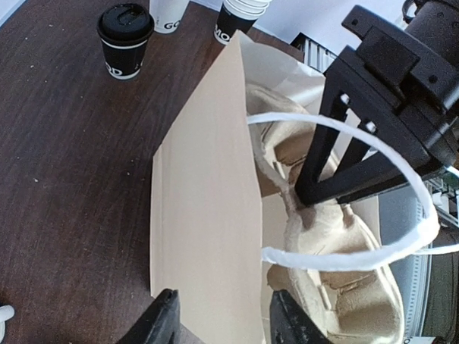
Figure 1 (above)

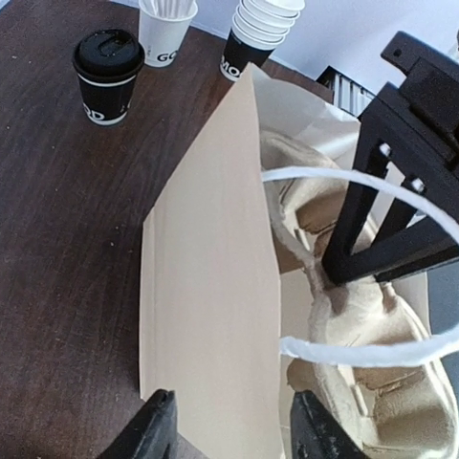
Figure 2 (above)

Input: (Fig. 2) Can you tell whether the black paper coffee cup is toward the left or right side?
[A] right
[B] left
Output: [B]
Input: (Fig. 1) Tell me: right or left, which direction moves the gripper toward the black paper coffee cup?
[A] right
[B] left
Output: [B]
